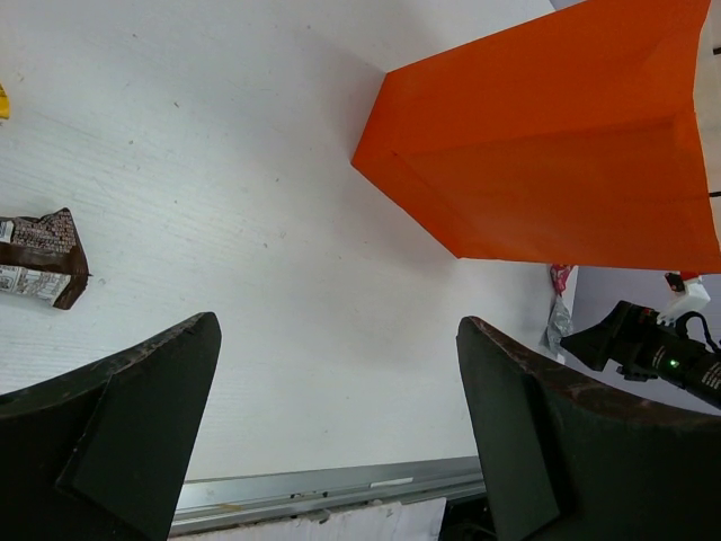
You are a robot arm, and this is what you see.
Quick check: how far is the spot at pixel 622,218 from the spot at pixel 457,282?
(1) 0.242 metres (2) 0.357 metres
(1)

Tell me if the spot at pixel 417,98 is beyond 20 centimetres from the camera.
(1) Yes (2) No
(1)

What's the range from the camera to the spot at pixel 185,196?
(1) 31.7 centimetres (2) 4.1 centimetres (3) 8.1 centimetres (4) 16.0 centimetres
(1)

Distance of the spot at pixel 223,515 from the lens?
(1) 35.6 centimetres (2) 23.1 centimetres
(1)

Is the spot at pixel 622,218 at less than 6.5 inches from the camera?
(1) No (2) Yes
(1)

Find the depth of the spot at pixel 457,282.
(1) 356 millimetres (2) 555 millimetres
(2)

